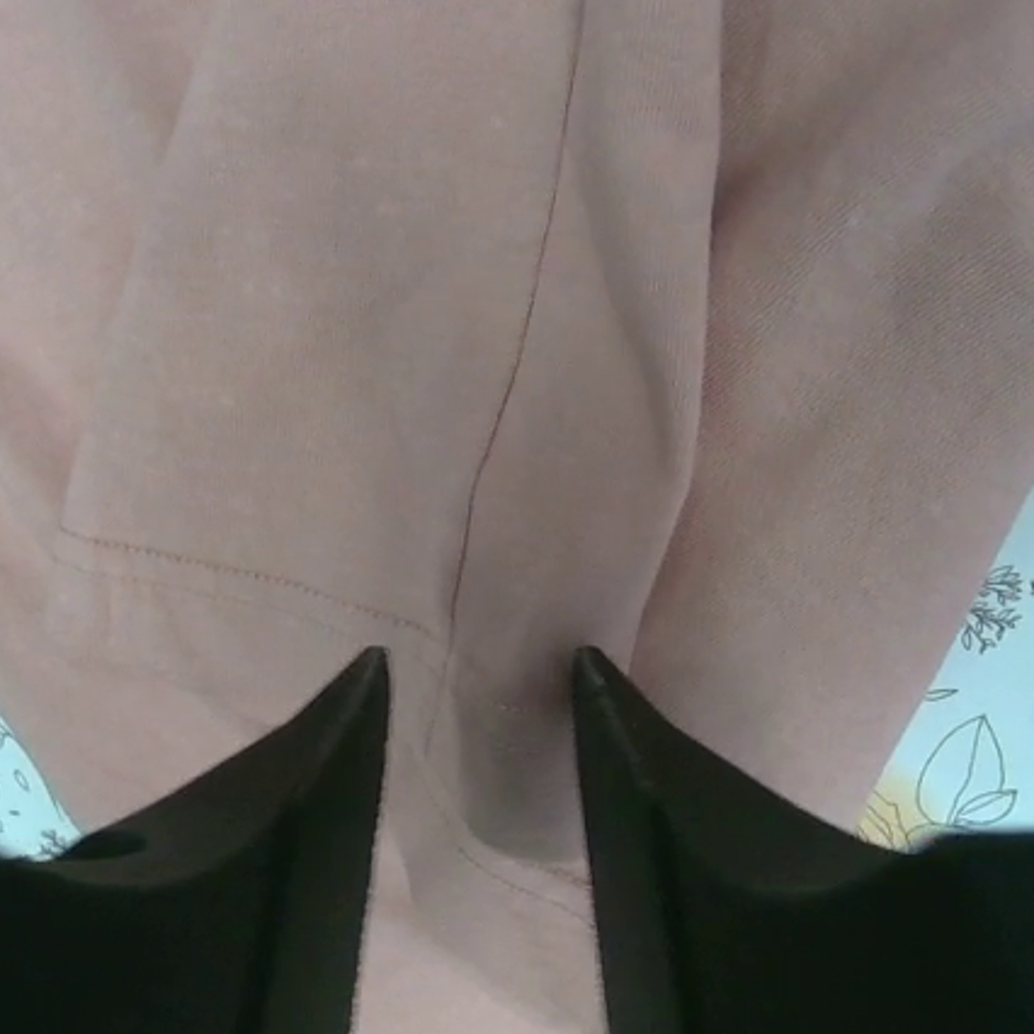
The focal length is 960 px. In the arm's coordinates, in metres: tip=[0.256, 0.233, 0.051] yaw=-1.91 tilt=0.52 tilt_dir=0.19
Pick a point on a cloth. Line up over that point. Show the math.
Cloth: pixel (479, 314)
Where the gripper would land: (508, 617)
Offset right in the picture ≈ -0.007 m
Offset up in the picture ≈ 0.050 m
Picture right, in the arm's axes = (cos(yaw), sin(yaw)) = (cos(-1.91), sin(-1.91)) = (-0.333, -0.943)
Picture up, in the arm's axes = (-sin(yaw), cos(yaw)) = (0.943, -0.333)
Move = offset right · picture right + offset up · picture up = -0.007 · (-0.333, -0.943) + 0.050 · (0.943, -0.333) = (0.049, -0.010) m
Target = tip + move = (0.256, 0.233) + (0.049, -0.010) = (0.305, 0.223) m
Length of the move = √(0.049² + (-0.010)²) = 0.050 m
Lined up before moving (within 0.02 m)? 0.050 ≥ 0.02, so no
